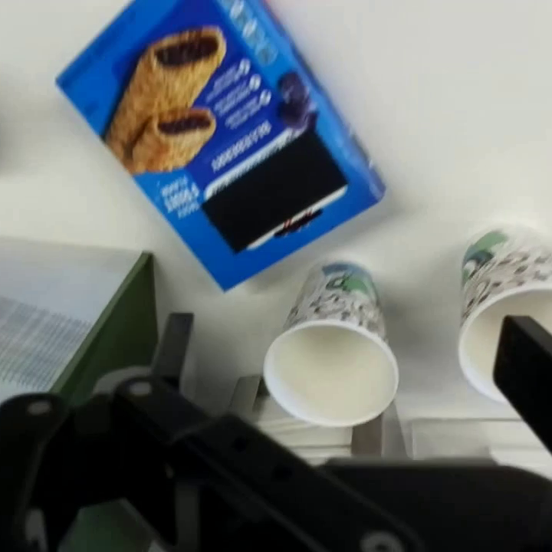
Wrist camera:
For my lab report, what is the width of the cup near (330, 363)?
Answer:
8.3 cm.
